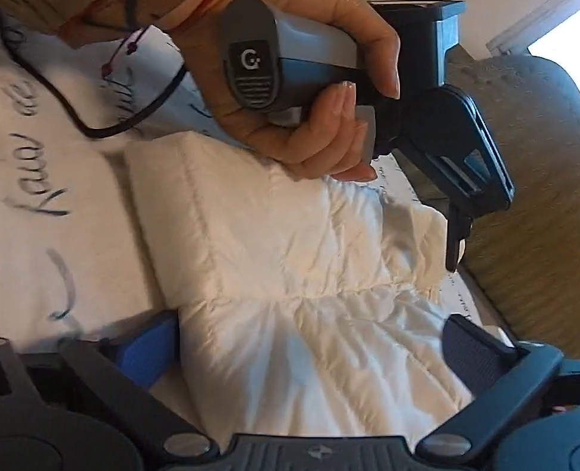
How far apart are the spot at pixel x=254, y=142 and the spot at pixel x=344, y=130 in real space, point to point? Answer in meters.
0.043 m
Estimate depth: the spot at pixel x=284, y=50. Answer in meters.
0.157 m
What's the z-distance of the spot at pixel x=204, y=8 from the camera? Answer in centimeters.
16.7 cm
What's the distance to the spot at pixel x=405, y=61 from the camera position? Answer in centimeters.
23.4 cm
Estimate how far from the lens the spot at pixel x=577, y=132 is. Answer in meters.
1.009 m
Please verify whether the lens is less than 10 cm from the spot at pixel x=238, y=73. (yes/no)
no
